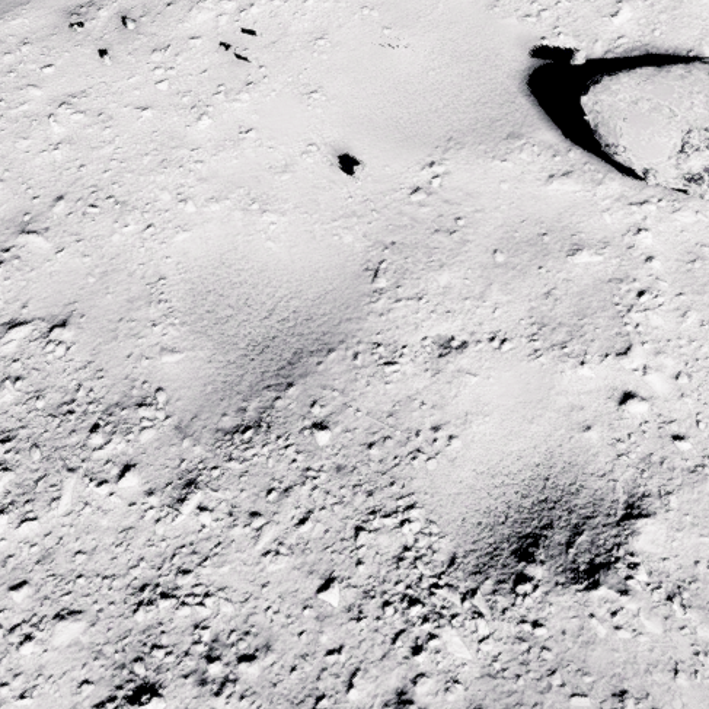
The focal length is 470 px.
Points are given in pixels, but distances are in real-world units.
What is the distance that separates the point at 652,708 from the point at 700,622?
1.02 feet

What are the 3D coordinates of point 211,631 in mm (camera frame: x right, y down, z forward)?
(-461, 883, 1504)

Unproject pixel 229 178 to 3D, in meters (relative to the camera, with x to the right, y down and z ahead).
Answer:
(-0.64, -0.90, 2.31)

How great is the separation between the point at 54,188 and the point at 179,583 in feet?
6.57

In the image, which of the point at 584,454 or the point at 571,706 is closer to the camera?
the point at 571,706

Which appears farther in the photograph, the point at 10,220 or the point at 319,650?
the point at 10,220

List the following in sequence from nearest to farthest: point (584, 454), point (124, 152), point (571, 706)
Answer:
point (571, 706) → point (584, 454) → point (124, 152)

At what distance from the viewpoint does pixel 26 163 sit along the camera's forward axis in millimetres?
2337

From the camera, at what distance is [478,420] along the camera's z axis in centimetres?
182

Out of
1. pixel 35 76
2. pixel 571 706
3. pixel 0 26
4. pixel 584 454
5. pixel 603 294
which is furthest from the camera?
pixel 0 26

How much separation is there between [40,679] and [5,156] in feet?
8.00

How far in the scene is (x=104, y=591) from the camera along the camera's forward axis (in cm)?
154

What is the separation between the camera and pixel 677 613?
157cm

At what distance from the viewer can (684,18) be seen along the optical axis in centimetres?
259

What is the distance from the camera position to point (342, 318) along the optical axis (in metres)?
1.99

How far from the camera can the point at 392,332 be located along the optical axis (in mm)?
1966

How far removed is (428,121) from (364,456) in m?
1.83

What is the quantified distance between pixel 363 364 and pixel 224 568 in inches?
35.0

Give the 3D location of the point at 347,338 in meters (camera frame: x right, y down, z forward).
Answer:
(-0.03, -0.07, 1.95)

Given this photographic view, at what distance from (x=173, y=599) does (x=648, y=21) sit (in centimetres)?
361

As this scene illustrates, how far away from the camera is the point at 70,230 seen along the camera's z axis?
7.08 feet

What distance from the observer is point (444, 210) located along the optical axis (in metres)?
2.25
